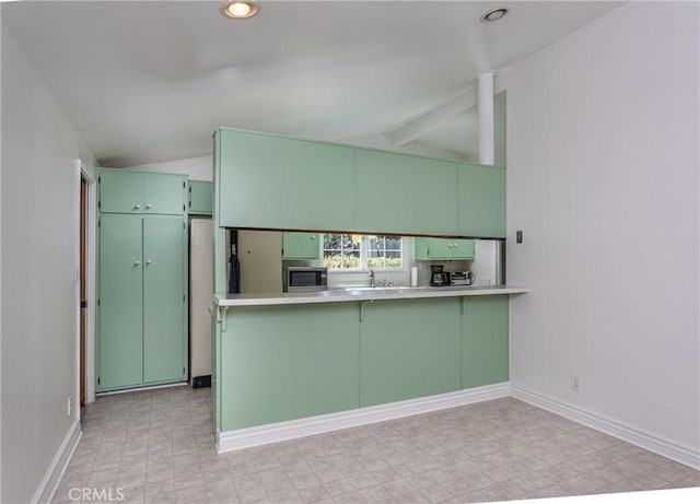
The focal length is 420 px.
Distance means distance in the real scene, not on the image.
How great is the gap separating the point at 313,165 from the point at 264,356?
4.69 feet

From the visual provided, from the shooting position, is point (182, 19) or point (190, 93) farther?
point (190, 93)

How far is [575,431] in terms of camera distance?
306 centimetres

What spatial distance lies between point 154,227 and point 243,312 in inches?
73.3

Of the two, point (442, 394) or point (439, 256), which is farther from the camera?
point (439, 256)

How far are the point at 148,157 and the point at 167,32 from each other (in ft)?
9.15

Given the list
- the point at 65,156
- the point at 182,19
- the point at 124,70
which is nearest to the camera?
the point at 182,19

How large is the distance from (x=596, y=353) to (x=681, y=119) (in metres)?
1.70

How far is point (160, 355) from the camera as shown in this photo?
4098mm

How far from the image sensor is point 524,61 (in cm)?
374

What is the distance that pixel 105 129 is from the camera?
324 centimetres

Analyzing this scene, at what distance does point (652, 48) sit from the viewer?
2752mm

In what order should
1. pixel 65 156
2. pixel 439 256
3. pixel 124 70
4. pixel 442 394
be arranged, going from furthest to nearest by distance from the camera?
pixel 439 256, pixel 442 394, pixel 65 156, pixel 124 70

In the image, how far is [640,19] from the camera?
2.81 meters

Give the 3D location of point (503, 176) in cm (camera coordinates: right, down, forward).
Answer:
(147, -72, 399)

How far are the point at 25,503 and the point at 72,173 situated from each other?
207cm

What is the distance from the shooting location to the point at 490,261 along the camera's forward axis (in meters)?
4.16

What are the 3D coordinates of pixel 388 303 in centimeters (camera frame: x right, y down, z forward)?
(31, 41, 334)

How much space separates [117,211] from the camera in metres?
3.95

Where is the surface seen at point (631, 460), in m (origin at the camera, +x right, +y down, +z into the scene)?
(1.76, 1.31, 2.60)

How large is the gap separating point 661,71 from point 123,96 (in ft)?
11.4

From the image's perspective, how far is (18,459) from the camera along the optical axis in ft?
5.87
